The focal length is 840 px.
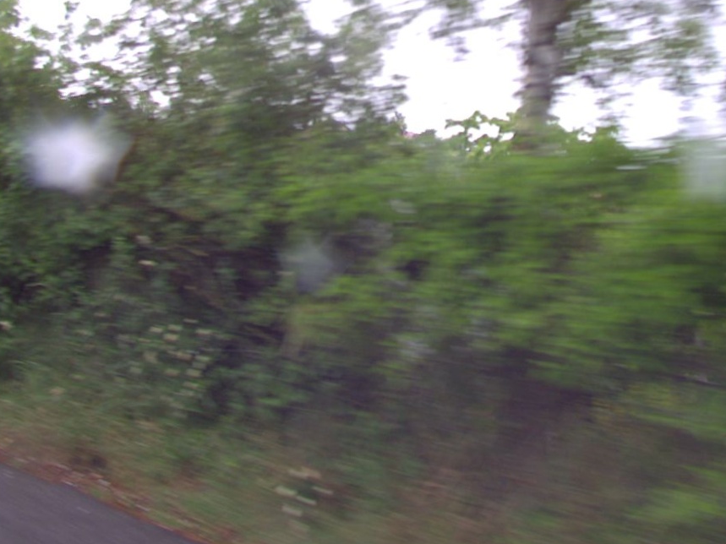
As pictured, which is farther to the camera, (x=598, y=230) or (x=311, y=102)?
(x=311, y=102)

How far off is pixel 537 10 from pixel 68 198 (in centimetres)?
358

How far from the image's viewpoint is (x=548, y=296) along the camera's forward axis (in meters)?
3.59

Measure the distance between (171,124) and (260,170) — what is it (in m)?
1.18

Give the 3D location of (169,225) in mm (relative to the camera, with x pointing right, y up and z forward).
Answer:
(-1235, 295, 5437)

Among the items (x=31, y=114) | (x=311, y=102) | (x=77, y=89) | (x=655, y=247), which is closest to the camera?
(x=655, y=247)

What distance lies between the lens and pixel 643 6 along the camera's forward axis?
15.4 feet

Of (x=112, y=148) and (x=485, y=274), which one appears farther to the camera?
(x=112, y=148)

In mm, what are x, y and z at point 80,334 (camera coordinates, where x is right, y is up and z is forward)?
(-2866, -613, 8796)

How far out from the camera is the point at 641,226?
308 cm

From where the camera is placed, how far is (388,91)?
423 centimetres

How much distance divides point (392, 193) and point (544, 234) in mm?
772

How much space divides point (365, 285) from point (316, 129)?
1.17 meters

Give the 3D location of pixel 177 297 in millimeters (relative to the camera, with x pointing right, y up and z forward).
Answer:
(-1158, -148, 5349)

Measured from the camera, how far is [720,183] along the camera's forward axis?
2.77m

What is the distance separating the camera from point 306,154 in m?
4.52

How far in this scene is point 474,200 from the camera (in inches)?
141

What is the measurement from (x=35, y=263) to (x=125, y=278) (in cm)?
65

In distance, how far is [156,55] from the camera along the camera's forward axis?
6.36 meters

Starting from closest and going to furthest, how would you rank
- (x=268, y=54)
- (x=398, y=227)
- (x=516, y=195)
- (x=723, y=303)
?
(x=723, y=303) < (x=516, y=195) < (x=398, y=227) < (x=268, y=54)

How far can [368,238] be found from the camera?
4418 mm

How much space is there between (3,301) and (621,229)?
197 inches
